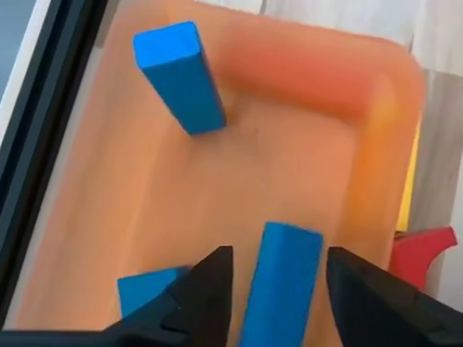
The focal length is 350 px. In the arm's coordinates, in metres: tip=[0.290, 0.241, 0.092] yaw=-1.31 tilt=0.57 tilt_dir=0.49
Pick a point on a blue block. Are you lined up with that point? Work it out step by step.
Blue block: pixel (277, 293)
Where the gripper would land: (281, 260)
Offset right in the picture ≈ -0.002 m
Offset up in the picture ≈ -0.010 m
Picture right, in the arm's axes = (cos(yaw), sin(yaw)) = (cos(-1.31), sin(-1.31)) = (0.258, -0.966)
Picture up, in the arm's axes = (-sin(yaw), cos(yaw)) = (0.966, 0.258)
Move = offset right * picture right + offset up * picture up = -0.002 * (0.258, -0.966) + (-0.010) * (0.966, 0.258) = (-0.010, -0.001) m
New position = tip + move = (0.290, 0.241) + (-0.010, -0.001) = (0.280, 0.240) m
Distance to move = sqrt((-0.010)^2 + (-0.001)^2) = 0.010 m
Lined up (within 0.02 m)? 0.010 < 0.02, so yes
